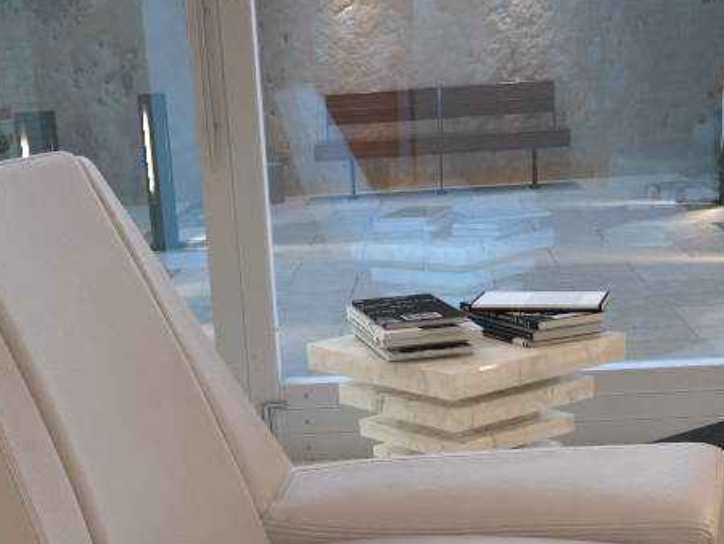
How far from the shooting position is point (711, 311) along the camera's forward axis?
13.2 ft

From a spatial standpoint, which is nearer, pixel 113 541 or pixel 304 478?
pixel 113 541

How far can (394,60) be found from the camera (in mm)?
3958

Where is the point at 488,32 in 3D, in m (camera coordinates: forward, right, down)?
(3.94, 0.33, -0.61)

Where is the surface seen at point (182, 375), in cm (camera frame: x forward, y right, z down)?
(196, -25, 14)

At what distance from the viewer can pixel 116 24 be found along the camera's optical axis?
3.98 meters

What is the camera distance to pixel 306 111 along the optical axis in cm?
399

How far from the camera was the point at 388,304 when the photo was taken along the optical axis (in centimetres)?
313

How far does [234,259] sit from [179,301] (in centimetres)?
195

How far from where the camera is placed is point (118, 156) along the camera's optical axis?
4026 millimetres

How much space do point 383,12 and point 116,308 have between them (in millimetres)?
2206

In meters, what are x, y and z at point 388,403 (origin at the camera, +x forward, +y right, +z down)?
(3.03, 0.06, 0.28)

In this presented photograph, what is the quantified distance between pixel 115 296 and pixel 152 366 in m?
0.10

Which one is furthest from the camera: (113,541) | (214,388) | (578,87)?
(578,87)

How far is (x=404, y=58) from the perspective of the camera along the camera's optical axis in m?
3.96

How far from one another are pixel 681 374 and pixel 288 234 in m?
1.16

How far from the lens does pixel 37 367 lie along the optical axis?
1.67 meters

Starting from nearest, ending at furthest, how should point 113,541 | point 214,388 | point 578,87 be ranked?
1. point 113,541
2. point 214,388
3. point 578,87

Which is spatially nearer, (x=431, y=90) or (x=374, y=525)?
(x=374, y=525)

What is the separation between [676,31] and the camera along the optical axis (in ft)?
12.8

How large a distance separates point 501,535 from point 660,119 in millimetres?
2166

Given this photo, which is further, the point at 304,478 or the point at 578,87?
the point at 578,87

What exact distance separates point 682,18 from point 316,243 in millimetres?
1120
